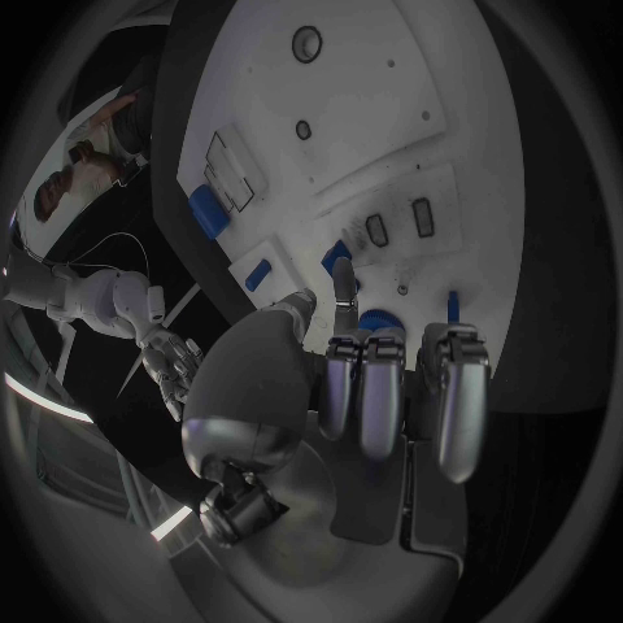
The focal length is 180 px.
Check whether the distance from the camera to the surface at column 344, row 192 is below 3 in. no
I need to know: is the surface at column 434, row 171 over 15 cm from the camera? no
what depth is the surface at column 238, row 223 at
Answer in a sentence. Relative to the camera, the surface at column 238, row 223 sits at a depth of 23.3 cm.
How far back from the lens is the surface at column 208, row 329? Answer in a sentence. From where the picture was taken, the surface at column 208, row 329 is about 147.2 cm away.
